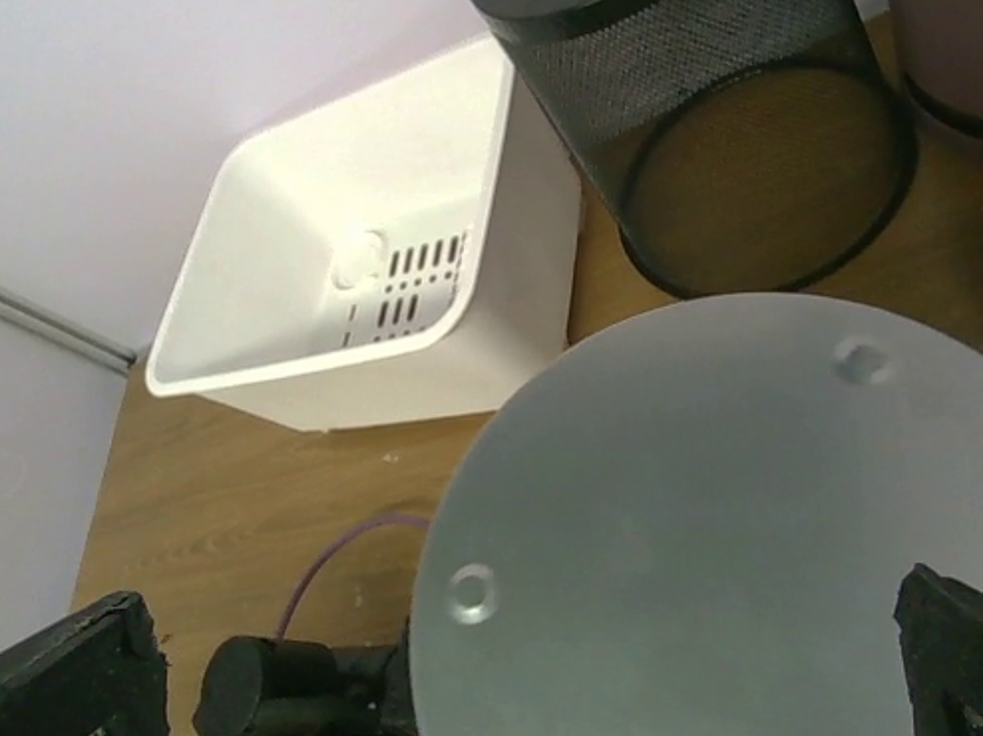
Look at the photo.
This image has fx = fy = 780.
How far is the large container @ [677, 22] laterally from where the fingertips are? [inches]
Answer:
Probably 3.0in right.
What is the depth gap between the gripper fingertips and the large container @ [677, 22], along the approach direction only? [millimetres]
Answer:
About 361mm.
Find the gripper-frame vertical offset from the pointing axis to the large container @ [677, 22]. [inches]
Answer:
You'd move 2.0in up.
